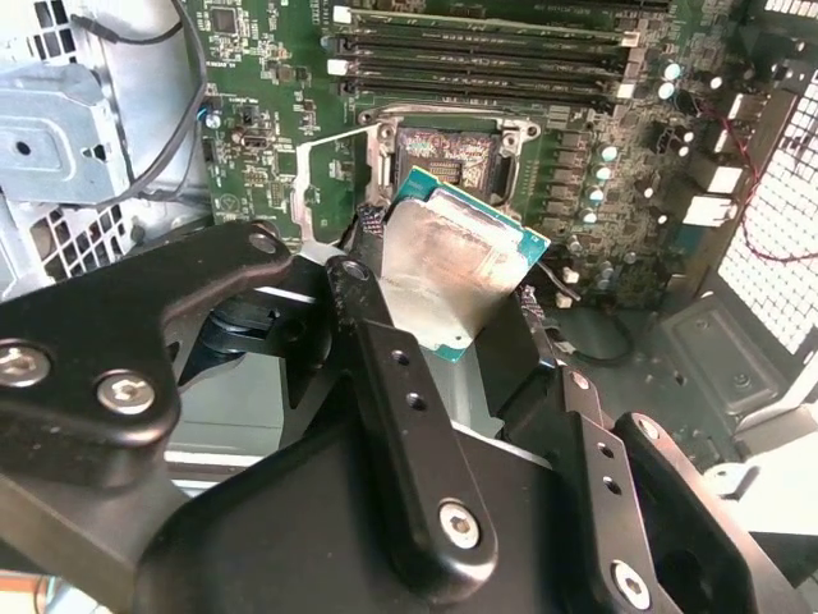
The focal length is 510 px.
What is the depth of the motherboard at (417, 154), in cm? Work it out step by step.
True size ≈ 29.6 cm
Endpoints: (205, 154), (730, 154)
Apparent size = 730 - 205 = 525 px
Depth = focal length · true size / apparent size = 510 · 29.6 / 525 = 28.8 cm
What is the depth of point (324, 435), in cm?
7.4
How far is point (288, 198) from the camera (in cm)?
31.4
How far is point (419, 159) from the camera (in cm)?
29.4
